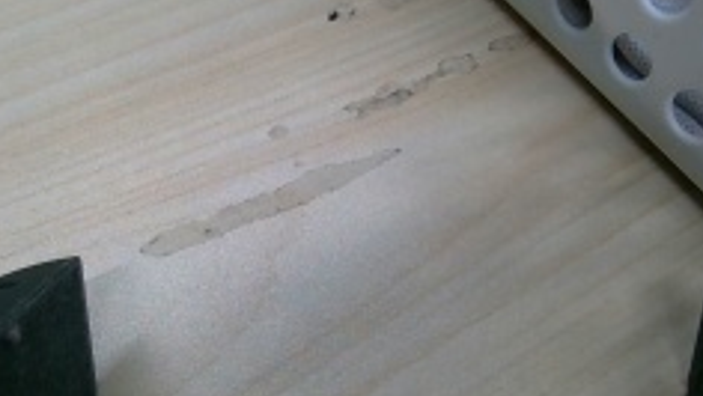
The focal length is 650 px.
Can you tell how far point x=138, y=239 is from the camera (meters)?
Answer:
0.110
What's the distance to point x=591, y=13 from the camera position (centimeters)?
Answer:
11.8
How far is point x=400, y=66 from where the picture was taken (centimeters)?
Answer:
13.1
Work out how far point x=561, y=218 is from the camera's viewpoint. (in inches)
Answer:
4.5
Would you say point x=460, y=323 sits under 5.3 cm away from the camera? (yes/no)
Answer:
no
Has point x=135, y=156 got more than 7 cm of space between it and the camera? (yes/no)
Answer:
yes
